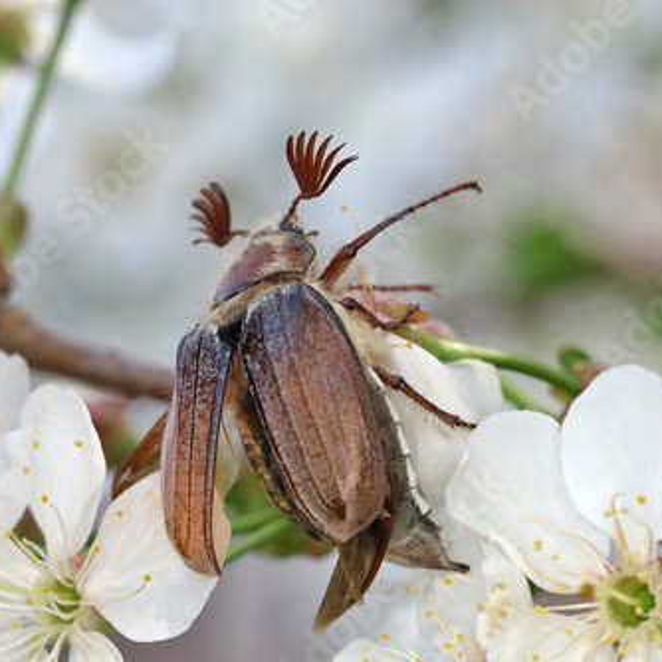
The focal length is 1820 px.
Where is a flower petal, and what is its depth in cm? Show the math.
Pixel: (631, 456)
Endpoints: (611, 369), (653, 553)
Size in pixels = √((653 − 611)² + (553 − 369)²) = 189 px
Physical size ≈ 1.2 cm
Distance = focal length × physical size ÷ size in pixels = 1820 × 1.2 ÷ 189 = 11.6 cm
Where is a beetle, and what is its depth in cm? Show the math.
Pixel: (294, 399)
Endpoints: (290, 137), (330, 621)
Size in pixels = √((330 − 290)² + (621 − 137)²) = 486 px
Physical size ≈ 3.1 cm
Distance = focal length × physical size ÷ size in pixels = 1820 × 3.1 ÷ 486 = 11.6 cm
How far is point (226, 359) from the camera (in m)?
0.118
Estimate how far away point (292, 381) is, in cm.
11.5
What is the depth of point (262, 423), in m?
0.116
